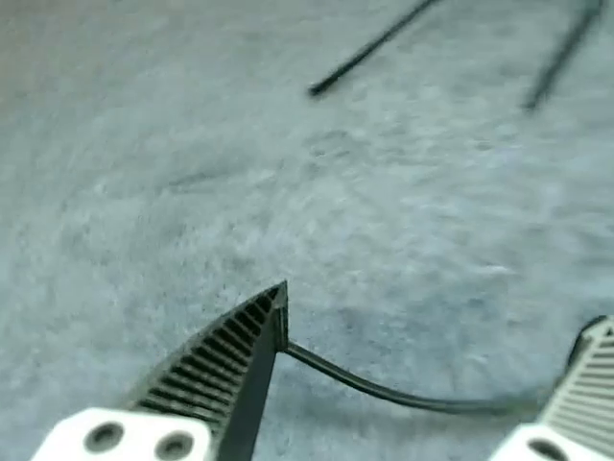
[request] So how far is point (272, 194) from point (570, 112), in meters?
[reply] 0.120 m.
[request] What's the depth of point (570, 112) in this frame, in meters?
[reply] 0.161 m.
[request] which one closer to camera, point (211, 143) or point (56, 151)?
[reply] Point (211, 143).
[request] Tell me the depth offset from point (590, 74) to point (138, 299). In meters, please.
[reply] 0.034 m.
[request] How far is it from point (211, 143) over to point (138, 299), in meters?
[reply] 0.081 m.
[request] What's the camera depth reading for point (272, 194), in meters?
[reply] 0.191 m.
